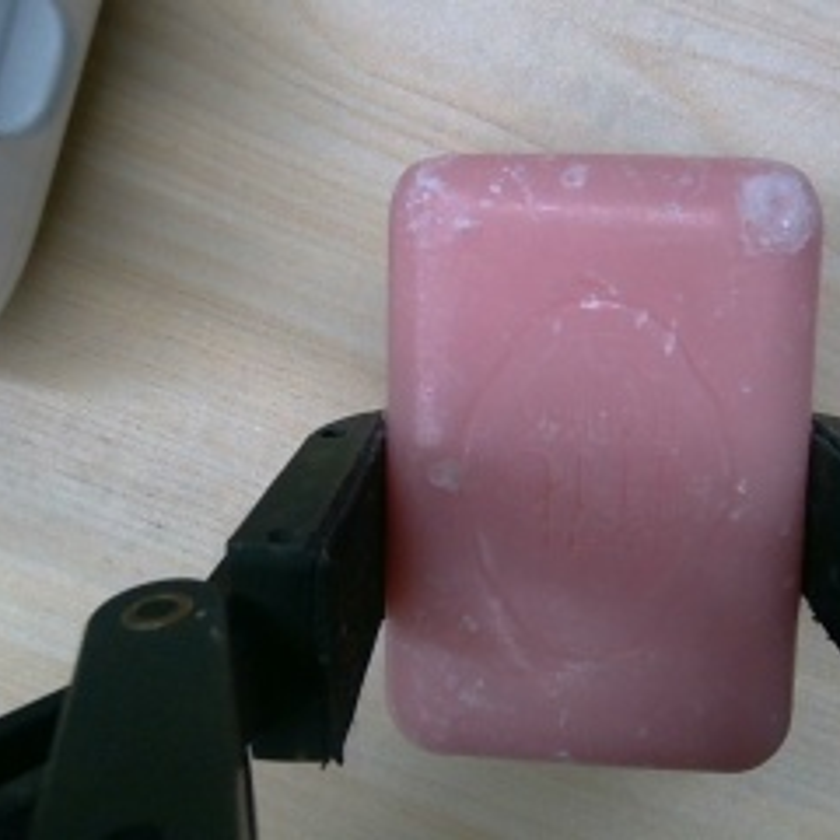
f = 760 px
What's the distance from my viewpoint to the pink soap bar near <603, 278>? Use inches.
3.2in
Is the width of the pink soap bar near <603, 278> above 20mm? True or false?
true
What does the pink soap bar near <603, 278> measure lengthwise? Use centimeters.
6.7cm
